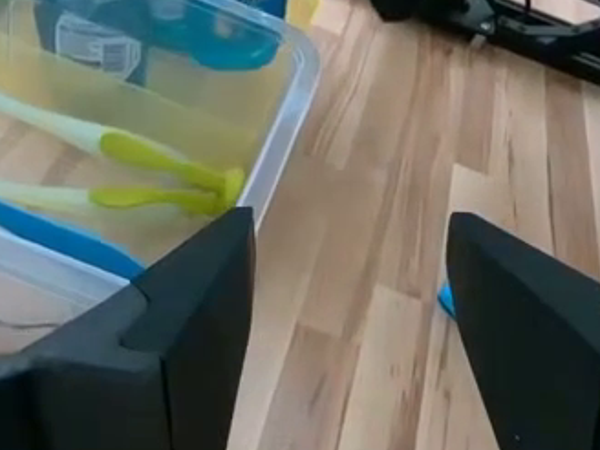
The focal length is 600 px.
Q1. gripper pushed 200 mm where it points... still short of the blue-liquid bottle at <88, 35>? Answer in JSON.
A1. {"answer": true}

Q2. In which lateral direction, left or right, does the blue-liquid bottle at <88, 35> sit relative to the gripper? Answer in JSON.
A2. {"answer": "left"}

